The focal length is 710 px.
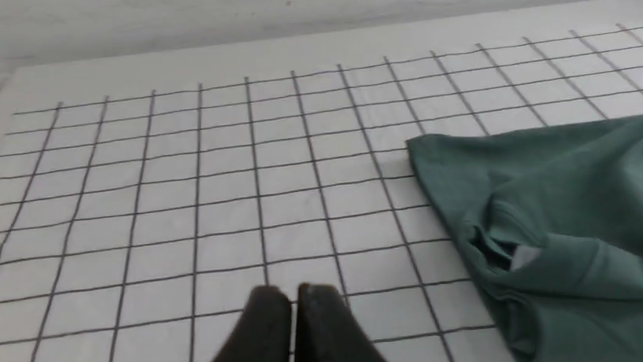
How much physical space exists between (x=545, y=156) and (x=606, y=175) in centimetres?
9.7

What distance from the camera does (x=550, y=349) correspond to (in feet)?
1.21

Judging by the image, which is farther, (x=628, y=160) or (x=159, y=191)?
(x=159, y=191)

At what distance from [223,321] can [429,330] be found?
0.397ft

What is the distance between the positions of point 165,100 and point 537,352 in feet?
1.39

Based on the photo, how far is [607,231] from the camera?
0.40m

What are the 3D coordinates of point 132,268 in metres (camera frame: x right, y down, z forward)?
(-0.127, 0.059, 0.475)

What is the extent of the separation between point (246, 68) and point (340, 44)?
10.2 centimetres

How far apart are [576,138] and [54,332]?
390mm

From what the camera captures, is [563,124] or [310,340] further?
[563,124]

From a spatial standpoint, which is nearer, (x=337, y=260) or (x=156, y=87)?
(x=337, y=260)

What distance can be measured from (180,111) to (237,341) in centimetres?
57.2

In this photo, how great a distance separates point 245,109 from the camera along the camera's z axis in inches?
25.21

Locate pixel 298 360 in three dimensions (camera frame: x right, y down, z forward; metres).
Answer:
(-0.003, 0.025, 0.102)

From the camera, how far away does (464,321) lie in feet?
1.37

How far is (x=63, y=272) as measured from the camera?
18.81 inches

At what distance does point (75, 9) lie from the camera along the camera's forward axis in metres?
0.74

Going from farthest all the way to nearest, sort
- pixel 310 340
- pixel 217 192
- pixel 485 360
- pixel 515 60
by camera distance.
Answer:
pixel 515 60, pixel 217 192, pixel 485 360, pixel 310 340

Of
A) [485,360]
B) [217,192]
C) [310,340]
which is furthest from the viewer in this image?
[217,192]

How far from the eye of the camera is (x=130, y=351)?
1.358 feet

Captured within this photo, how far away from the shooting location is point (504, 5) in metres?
0.81

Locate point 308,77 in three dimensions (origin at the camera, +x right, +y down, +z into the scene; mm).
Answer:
(-12, -100, 682)

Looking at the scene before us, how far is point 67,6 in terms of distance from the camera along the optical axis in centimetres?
73.4
